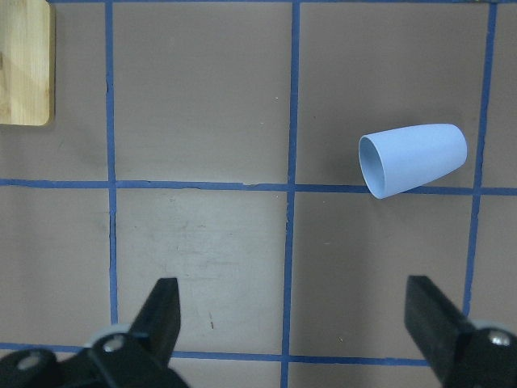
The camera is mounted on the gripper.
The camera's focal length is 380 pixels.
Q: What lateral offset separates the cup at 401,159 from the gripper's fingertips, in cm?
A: right 13
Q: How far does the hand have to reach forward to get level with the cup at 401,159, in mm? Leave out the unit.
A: 268
